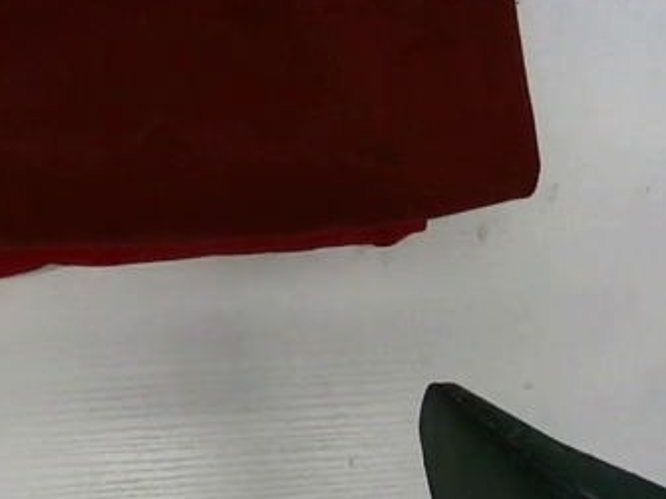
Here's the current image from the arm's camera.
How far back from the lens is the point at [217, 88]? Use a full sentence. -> The estimated depth of the point at [217, 88] from the camera is 24.0 cm.
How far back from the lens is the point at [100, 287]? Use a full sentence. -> The estimated depth of the point at [100, 287] from the camera is 28.9 cm.
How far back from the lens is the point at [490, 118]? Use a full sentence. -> The estimated depth of the point at [490, 118] from the camera is 26.7 cm.
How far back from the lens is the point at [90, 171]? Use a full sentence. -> The estimated depth of the point at [90, 171] from the camera is 23.0 cm.
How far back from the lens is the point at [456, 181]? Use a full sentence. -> The estimated depth of the point at [456, 181] from the camera is 26.6 cm.
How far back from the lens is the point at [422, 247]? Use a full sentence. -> The estimated depth of the point at [422, 247] from the camera is 30.4 cm.
